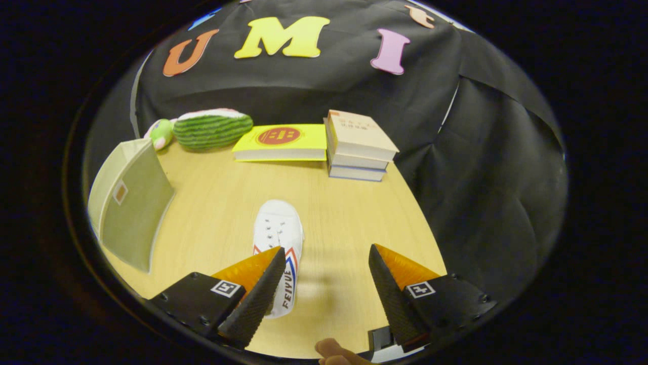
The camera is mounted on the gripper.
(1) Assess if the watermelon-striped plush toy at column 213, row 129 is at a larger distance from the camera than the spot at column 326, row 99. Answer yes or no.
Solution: no
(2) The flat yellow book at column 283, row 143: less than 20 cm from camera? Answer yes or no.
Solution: no
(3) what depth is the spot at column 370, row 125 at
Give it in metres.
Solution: approx. 0.504 m
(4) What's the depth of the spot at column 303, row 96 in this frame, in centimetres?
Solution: approx. 56.4 cm
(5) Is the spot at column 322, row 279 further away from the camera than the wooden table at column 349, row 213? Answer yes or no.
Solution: no
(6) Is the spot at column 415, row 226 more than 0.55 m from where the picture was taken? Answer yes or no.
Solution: no
